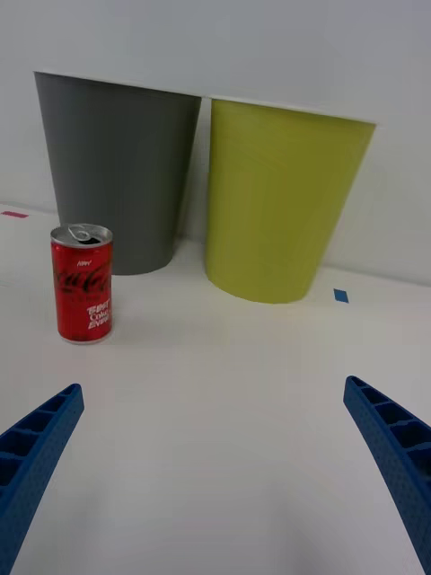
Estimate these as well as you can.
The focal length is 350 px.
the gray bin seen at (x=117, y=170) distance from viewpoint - 40.1 centimeters.
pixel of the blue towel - Not visible.
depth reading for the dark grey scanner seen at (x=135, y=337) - Not in this picture.
